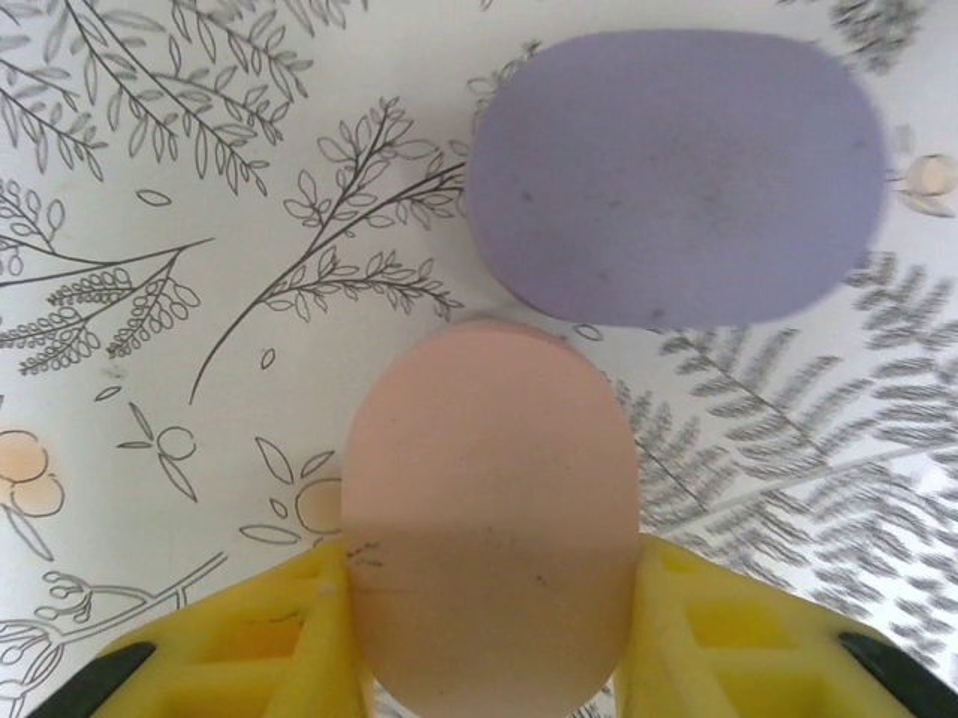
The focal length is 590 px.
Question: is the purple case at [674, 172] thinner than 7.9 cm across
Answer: Yes.

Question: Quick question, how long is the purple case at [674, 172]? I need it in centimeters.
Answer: 5.8 cm.

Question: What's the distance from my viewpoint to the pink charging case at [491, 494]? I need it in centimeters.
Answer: 7.7 cm.

